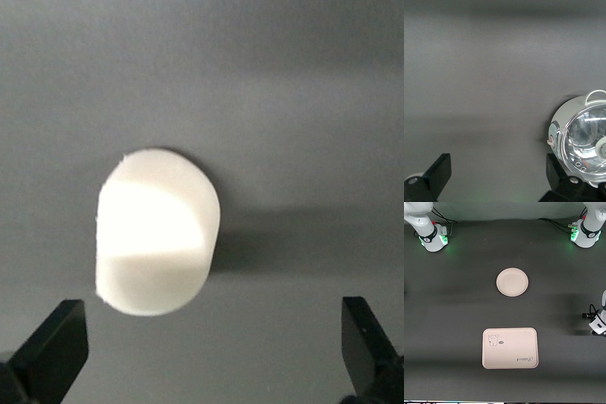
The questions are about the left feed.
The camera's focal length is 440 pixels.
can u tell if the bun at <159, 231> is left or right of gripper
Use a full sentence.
Relative to the gripper, the bun at <159, 231> is on the left.
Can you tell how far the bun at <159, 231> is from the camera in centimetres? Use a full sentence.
The camera sees the bun at <159, 231> at a depth of 15.8 centimetres.
